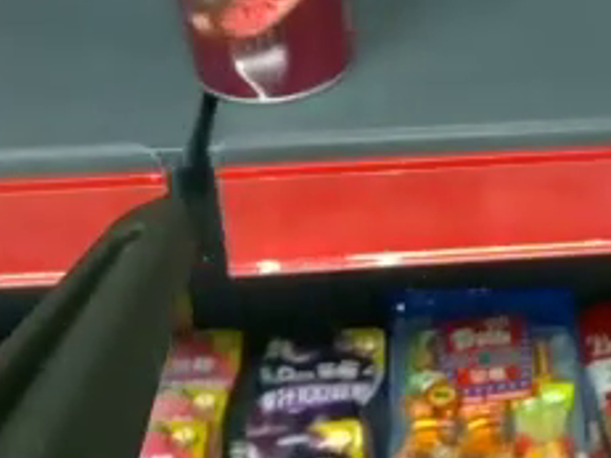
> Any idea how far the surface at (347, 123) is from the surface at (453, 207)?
around 5.1 centimetres
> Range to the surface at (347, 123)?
around 32.8 centimetres
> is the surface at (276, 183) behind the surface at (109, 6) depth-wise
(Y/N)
N
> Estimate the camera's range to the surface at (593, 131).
around 30.7 centimetres
